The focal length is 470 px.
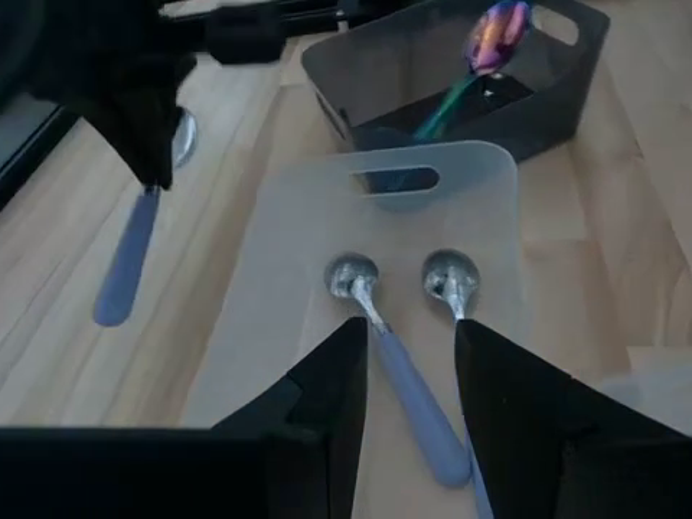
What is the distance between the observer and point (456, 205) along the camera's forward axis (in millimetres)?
331

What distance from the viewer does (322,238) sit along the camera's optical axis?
0.341m

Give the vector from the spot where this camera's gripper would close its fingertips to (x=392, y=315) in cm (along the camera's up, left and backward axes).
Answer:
(-1.4, -1.2, -17.6)

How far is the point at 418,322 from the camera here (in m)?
0.277

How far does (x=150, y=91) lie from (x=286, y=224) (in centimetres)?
13.3

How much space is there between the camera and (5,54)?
207 millimetres

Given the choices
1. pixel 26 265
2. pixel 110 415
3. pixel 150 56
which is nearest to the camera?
pixel 150 56

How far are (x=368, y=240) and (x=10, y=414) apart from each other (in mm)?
254

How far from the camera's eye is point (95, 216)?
42.4cm

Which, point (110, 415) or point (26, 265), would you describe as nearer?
point (110, 415)

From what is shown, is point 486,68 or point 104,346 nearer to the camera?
point 104,346

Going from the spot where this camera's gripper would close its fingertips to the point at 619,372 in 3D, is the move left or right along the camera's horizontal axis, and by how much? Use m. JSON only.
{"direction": "right", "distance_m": 0.124}

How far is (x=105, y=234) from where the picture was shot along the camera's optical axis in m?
0.403

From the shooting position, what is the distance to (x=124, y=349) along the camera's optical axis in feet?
1.039

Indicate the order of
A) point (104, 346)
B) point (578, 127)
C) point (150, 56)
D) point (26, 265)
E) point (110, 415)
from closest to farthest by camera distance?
1. point (150, 56)
2. point (110, 415)
3. point (104, 346)
4. point (578, 127)
5. point (26, 265)

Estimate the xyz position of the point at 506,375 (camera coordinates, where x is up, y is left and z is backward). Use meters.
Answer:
(-0.019, -0.026, -0.075)

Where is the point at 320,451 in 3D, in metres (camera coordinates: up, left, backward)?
(-0.023, 0.003, -0.056)

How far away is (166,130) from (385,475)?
8.83 inches

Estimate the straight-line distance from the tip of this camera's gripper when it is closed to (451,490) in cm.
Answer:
14.1

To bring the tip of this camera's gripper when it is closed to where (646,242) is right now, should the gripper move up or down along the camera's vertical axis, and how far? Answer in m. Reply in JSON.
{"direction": "up", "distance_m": 0.030}

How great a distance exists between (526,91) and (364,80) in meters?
0.142

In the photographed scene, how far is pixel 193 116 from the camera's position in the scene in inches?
19.76

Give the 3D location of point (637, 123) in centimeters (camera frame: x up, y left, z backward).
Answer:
(10.5, -22.6, -34.6)

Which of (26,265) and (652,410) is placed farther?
(26,265)

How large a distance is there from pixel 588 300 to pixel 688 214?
97 mm

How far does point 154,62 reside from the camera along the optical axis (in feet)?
0.821

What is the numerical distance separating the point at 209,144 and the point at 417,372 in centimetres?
31.7
